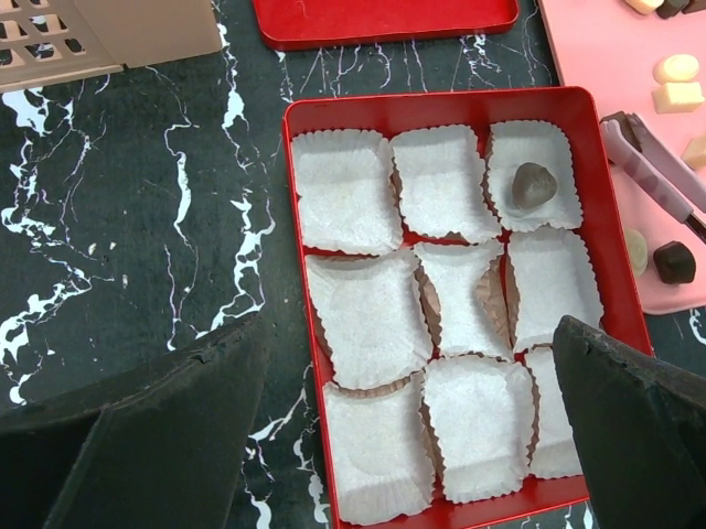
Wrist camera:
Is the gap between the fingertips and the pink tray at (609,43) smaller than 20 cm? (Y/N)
N
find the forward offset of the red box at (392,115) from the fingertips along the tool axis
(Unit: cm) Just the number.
19.0
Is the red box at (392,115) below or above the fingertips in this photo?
above
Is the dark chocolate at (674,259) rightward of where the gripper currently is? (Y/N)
Y
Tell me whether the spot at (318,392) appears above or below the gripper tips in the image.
below
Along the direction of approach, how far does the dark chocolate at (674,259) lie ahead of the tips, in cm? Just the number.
14.1
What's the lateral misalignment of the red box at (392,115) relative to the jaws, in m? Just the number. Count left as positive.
+0.014
